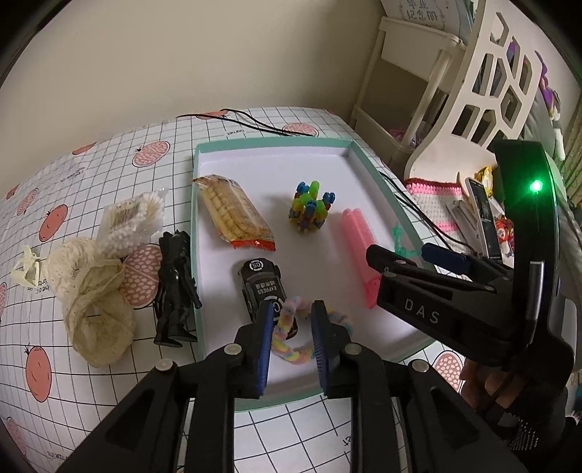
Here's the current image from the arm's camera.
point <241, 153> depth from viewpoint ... 28.0 centimeters
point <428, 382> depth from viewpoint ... 5.4 centimeters
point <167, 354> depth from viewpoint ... 15.0 centimeters
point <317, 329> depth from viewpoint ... 9.5 centimeters
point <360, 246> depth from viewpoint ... 21.3 centimeters
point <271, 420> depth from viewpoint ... 13.7 centimeters
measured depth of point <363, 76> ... 41.2 centimeters
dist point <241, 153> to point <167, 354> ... 25.6 centimeters
